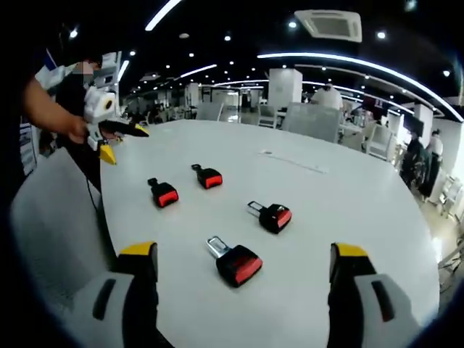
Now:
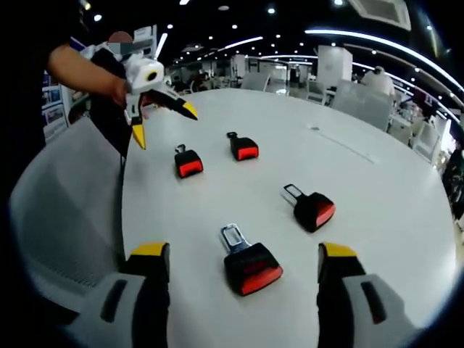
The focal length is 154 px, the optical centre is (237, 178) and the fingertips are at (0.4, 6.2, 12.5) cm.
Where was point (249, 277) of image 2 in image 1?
[239, 268]
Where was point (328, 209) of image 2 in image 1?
[285, 214]
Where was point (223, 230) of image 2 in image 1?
[208, 242]
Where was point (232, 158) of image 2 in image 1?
[200, 187]
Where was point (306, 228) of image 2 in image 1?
[271, 231]
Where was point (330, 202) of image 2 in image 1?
[286, 208]
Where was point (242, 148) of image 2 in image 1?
[208, 178]
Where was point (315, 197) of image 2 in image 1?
[273, 207]
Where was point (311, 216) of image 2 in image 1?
[273, 221]
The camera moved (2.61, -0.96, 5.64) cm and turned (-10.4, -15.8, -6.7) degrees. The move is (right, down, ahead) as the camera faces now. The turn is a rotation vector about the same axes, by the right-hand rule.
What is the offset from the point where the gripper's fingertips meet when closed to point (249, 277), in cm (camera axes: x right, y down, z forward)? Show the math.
Same point in image 1: (239, 268)
Lens distortion: significant, but it mostly cancels in the depth
Without the rotation = (239, 268) rotated by (10.4, 15.8, 6.7) degrees = (272, 238)
Disparity in y = 238 - 277 = -39 px
Pixels from centre = 238 - 178 = 60 px
Depth = (focal length * move down - pixels from centre * move ahead) / disparity = (154 * (-0.96) - 60 * 5.64) / (-39) = (-147.84 - 338.4) / (-39) = -486.24 / (-39) = 12.5 cm
Right of the camera ≈ 1.2 cm
Down from the camera ≈ 9.6 cm
Offset = (right, down, depth) - fingertips = (1.2, 9.6, 12.5) - (0.4, 6.2, 12.5) = (0.8, 3.4, 0.0) cm
Between the fingers? no
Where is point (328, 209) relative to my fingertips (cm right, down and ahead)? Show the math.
Same point in image 1: (285, 214)
Lens distortion: too large to triangulate
Depth ≈ 17.1 cm
Right of the camera ≈ 11.7 cm
Down from the camera ≈ 4.1 cm
Offset = (right, down, depth) - fingertips = (11.7, 4.1, 17.1) - (0.4, 6.2, 12.5) = (11.3, -2.1, 4.6) cm
Between the fingers? no
